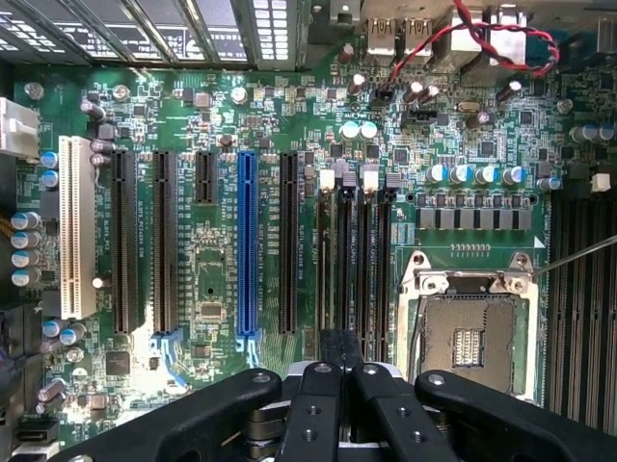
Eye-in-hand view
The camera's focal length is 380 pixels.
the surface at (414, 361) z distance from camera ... 20.0 cm.
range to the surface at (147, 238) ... 19.2 cm.
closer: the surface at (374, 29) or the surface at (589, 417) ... The surface at (374, 29).
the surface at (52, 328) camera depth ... 18.4 cm.
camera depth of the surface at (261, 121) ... 19.3 cm.
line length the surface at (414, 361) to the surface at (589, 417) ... 10.5 cm.
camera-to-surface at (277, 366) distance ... 19.9 cm.
